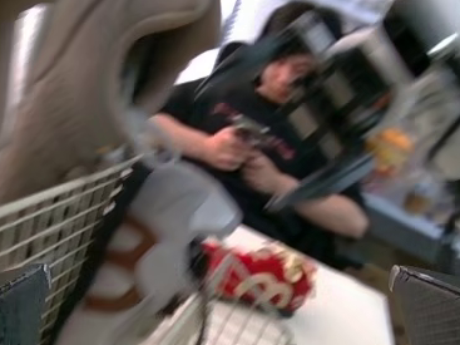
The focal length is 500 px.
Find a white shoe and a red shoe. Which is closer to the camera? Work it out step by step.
White shoe: at (181, 206), depth ≈ 27.6 cm
Red shoe: at (276, 277), depth ≈ 57.6 cm
Depths: 27.6 < 57.6
Closer: white shoe
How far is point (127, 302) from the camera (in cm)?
27.9
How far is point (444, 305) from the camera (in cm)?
8.3
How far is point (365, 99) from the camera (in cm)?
28.9
